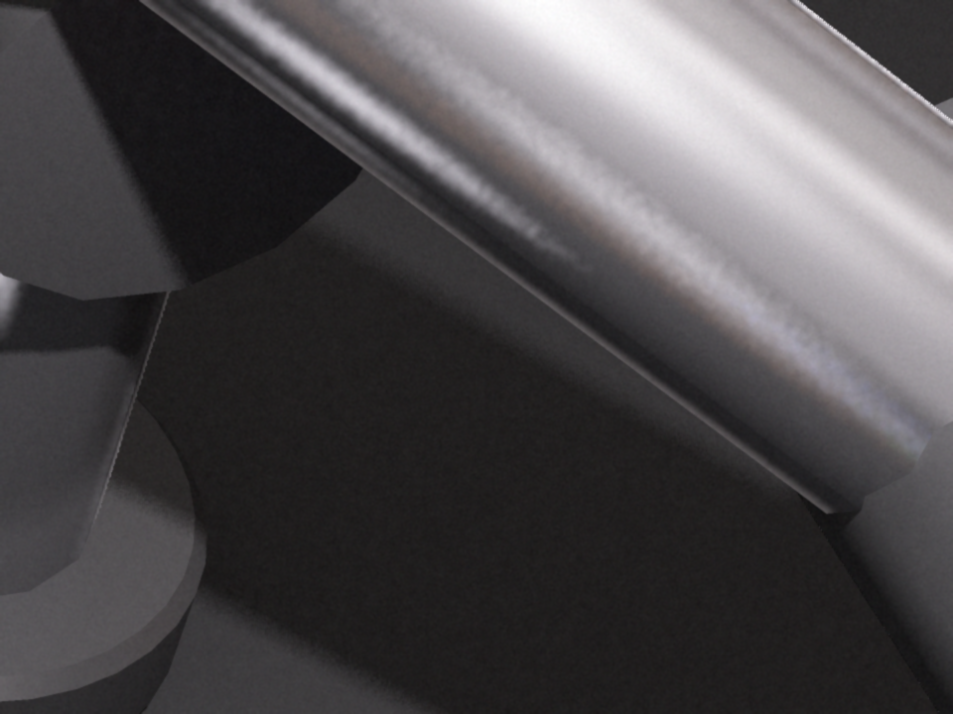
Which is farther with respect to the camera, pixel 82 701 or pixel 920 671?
pixel 82 701

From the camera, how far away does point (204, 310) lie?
117.2 cm

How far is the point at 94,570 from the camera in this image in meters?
1.040

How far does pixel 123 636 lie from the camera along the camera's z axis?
1027 millimetres

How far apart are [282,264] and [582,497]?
10.6cm

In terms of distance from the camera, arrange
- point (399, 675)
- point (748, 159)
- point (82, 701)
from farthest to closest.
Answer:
point (399, 675)
point (82, 701)
point (748, 159)

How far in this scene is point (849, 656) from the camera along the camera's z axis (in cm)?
114.5

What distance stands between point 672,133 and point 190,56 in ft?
0.368

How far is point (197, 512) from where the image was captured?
106.6 centimetres

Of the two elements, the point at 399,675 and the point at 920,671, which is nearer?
the point at 920,671

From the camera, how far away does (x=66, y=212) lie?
36.10 inches

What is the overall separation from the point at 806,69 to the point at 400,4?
0.082 meters

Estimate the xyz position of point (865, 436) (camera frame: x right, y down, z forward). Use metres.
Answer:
(0.075, 0.015, 0.865)

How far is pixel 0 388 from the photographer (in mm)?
977

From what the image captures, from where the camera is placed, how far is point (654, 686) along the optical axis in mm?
1116

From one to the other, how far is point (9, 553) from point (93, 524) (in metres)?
0.039

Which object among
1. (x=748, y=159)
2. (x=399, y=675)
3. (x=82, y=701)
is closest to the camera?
(x=748, y=159)

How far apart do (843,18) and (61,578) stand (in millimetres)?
411

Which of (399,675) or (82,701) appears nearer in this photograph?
(82,701)

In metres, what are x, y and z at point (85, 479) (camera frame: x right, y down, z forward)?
(-0.089, 0.028, 1.016)

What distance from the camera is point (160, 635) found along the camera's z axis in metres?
1.035

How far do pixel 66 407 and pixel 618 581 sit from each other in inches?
8.06

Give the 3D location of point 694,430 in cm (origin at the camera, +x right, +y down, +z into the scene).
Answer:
(5.8, 2.0, 119.3)
